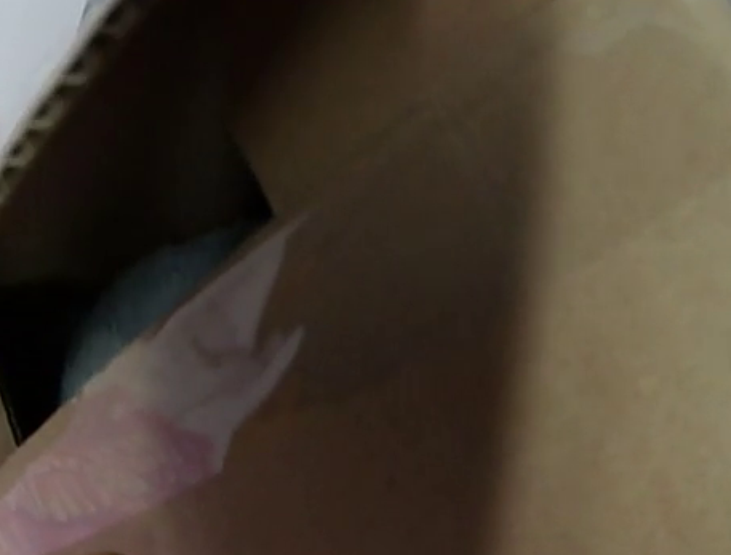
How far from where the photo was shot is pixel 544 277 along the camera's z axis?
0.061 meters

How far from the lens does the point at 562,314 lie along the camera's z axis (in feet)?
0.197

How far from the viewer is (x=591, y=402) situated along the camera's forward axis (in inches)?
2.35

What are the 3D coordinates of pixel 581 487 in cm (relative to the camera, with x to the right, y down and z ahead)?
(2.1, 2.0, 6.1)

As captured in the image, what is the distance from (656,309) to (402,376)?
27mm

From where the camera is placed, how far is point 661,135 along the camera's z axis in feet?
0.176

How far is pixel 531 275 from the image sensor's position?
0.201ft

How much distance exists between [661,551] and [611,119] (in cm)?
4.2

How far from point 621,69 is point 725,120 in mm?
10

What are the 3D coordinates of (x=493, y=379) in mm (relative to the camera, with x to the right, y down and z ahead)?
(12, 10, 64)

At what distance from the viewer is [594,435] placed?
0.060 metres

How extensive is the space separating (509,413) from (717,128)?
0.033 meters

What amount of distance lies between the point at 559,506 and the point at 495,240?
27 millimetres

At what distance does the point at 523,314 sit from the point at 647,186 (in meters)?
0.017

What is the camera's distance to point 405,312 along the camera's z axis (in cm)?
6.9

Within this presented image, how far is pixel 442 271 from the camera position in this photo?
0.066m

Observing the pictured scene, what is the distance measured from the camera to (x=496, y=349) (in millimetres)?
64

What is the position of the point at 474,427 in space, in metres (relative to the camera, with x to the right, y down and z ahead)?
(0.011, 0.015, 0.066)
